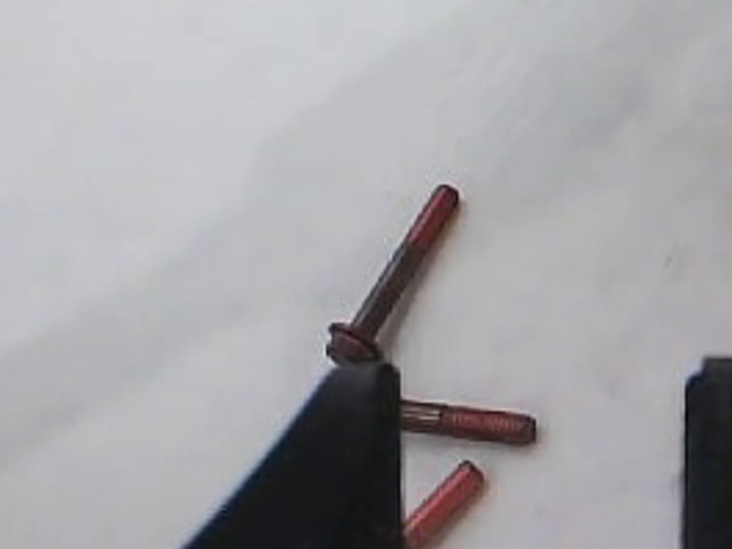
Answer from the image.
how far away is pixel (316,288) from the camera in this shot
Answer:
Around 19.6 inches.
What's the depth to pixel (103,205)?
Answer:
Roughly 22.6 inches from the viewpoint.
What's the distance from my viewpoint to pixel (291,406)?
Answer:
Somewhere near 18.8 inches.
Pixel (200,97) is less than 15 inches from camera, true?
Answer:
No.
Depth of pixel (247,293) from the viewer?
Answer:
Maybe 20.2 inches.
